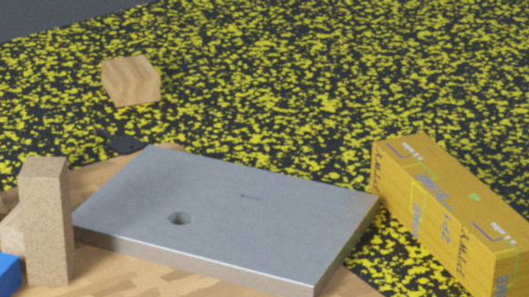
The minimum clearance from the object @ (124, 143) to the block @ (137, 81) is 49 millimeters.
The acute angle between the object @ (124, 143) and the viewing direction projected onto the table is 44 degrees.
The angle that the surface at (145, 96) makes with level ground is 90 degrees.
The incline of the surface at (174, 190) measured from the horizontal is 0 degrees.
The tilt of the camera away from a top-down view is 62 degrees.
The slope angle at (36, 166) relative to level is 0 degrees.
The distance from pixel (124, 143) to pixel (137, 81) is 90 millimeters.
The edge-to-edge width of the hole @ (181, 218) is 21 millimeters.
